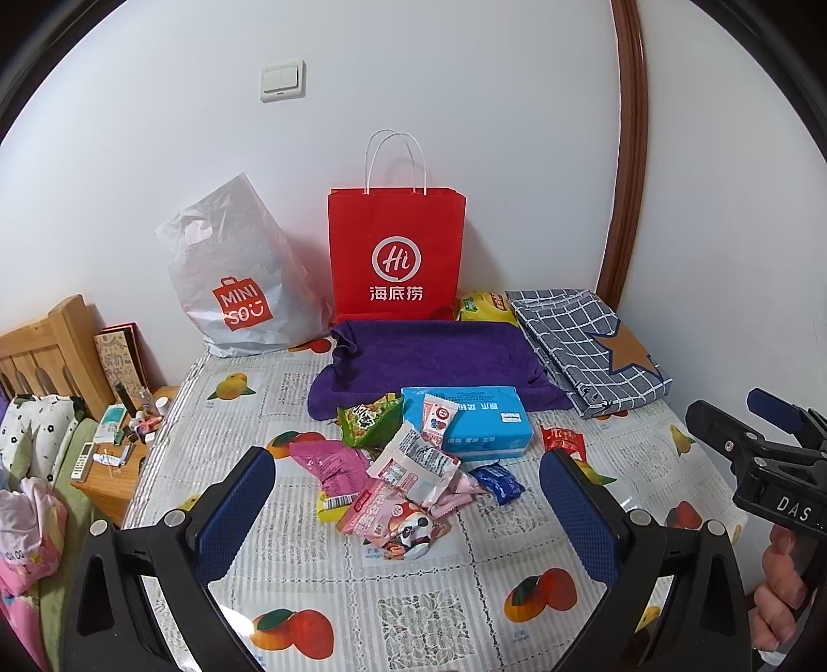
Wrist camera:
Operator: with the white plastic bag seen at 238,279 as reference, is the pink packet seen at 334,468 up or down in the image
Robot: Down.
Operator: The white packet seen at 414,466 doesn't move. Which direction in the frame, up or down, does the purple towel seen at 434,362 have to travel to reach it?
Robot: Down.
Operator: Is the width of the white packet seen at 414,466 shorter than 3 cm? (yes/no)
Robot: No.
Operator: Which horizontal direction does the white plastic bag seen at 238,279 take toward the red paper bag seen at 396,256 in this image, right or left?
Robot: Right.
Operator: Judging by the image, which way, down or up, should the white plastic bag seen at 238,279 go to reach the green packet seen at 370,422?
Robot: Down.
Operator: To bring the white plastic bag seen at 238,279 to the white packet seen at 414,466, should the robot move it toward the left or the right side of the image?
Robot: Right.
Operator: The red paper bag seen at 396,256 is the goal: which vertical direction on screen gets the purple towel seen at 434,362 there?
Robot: Up.
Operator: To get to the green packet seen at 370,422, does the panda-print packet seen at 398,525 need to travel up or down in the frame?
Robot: Up.
